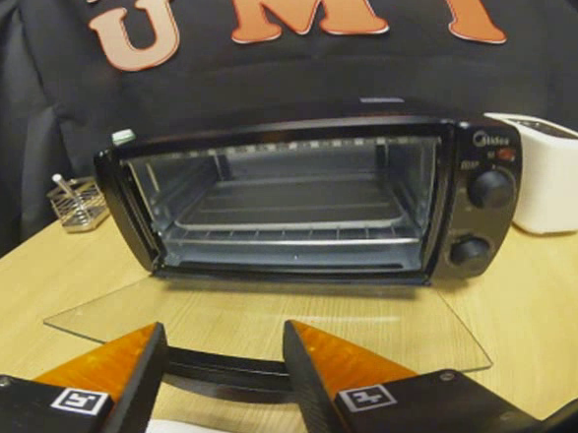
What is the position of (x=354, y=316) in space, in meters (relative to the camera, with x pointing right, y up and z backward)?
(0.066, -0.108, -0.285)

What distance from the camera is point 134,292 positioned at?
1.150ft

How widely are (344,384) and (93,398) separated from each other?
0.255ft

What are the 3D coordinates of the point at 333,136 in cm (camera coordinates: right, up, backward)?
(3.5, 6.7, -22.8)

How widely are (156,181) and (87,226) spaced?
34.5 cm

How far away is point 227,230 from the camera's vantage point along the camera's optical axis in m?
0.356

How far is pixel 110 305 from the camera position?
0.328m

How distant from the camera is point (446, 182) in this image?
22.2 centimetres

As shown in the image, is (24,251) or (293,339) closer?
(293,339)

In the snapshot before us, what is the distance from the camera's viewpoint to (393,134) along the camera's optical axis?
0.720ft

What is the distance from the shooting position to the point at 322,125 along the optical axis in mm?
226

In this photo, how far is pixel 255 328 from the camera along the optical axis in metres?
0.286

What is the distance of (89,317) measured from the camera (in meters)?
0.306

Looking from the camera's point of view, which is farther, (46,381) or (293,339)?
(293,339)

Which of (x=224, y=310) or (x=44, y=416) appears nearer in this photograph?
(x=44, y=416)

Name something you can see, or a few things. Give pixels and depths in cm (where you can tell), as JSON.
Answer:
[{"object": "toaster oven", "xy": [306, 201]}, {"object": "square black-and-white coded marker", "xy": [80, 401], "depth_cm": 5.9}]

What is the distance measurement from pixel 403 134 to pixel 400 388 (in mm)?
195

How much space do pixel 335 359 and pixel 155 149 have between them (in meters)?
0.240
